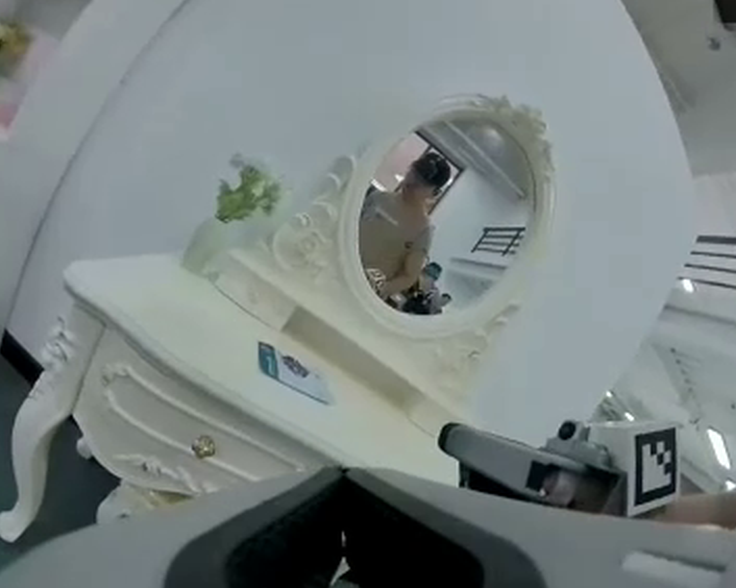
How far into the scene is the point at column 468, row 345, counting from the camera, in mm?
881 millimeters

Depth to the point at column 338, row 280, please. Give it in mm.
796 millimeters

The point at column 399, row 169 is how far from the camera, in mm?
809 millimeters

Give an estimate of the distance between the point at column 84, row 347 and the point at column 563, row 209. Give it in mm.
1184 millimeters

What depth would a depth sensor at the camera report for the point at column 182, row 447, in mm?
369 millimeters

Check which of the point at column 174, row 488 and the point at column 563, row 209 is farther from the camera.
the point at column 563, row 209

